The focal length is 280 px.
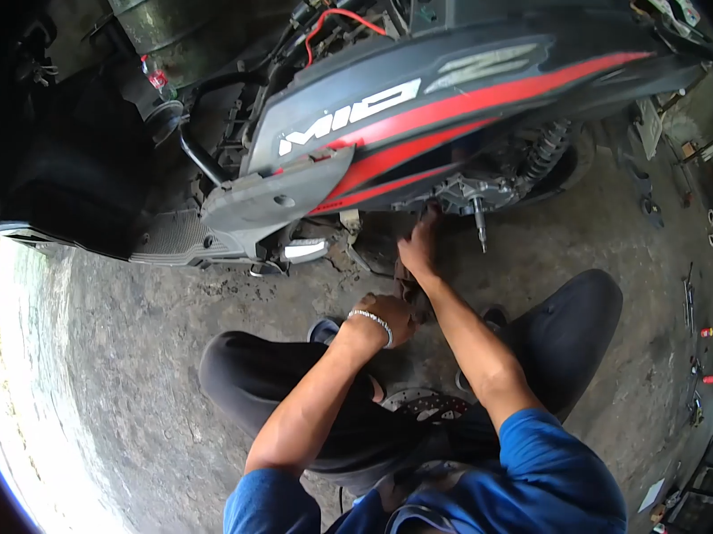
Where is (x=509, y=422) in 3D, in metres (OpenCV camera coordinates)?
(0.169, 0.175, 0.235)

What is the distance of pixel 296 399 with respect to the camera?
0.980 feet

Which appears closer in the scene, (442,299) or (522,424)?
(522,424)

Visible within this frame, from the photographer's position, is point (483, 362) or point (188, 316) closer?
point (483, 362)

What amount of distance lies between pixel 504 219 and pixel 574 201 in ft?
1.208

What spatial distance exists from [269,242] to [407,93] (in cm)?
36.8

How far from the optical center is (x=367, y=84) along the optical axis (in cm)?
16.0

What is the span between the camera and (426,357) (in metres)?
0.715

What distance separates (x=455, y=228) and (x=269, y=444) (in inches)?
29.07

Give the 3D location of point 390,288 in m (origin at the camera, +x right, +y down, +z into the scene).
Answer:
(0.094, 0.058, 0.755)

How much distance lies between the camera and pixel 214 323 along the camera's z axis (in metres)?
0.731

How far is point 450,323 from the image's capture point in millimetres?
409

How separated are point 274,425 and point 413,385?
51.7 centimetres

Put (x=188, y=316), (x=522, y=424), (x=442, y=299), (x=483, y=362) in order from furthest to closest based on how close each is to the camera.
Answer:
(x=188, y=316)
(x=442, y=299)
(x=483, y=362)
(x=522, y=424)

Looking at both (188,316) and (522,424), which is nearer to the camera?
(522,424)

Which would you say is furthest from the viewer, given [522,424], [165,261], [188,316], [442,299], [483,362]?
[188,316]

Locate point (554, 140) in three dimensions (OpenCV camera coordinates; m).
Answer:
(0.288, -0.189, 0.294)

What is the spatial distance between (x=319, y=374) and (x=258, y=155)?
24.7cm

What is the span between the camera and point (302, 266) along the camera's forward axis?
2.524 feet

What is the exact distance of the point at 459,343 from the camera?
0.383 metres

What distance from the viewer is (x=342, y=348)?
31.0 cm

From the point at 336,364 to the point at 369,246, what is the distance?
508 mm

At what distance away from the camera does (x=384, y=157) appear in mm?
199
